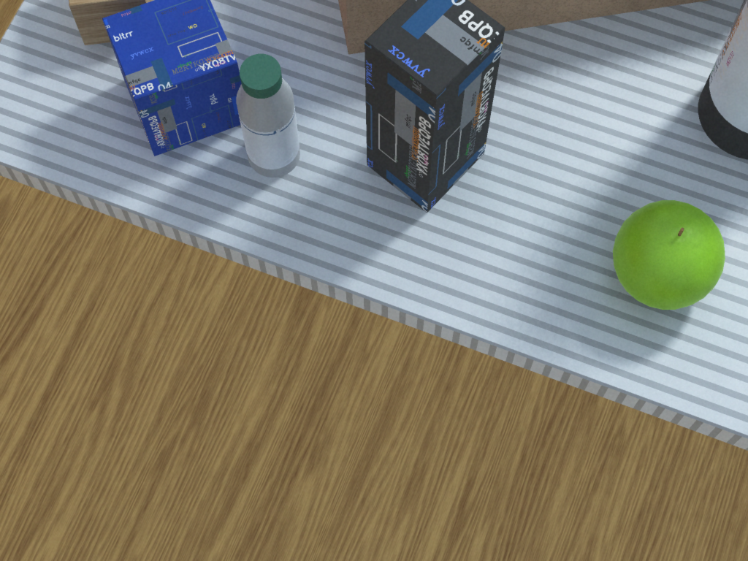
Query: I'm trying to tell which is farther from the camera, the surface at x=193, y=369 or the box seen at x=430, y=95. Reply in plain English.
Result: Probably the surface at x=193, y=369.
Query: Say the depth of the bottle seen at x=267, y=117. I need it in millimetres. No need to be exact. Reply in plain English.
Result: 960 millimeters.
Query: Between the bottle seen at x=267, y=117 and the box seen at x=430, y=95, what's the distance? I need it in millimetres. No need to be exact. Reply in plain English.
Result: The distance is about 149 millimeters.
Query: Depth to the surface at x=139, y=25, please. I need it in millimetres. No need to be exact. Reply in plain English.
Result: It's 992 millimeters away.
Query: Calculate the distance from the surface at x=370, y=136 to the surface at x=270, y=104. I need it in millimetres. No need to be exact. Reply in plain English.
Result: 90 millimeters
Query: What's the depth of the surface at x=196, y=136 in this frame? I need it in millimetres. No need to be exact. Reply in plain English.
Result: 1055 millimeters from the camera.
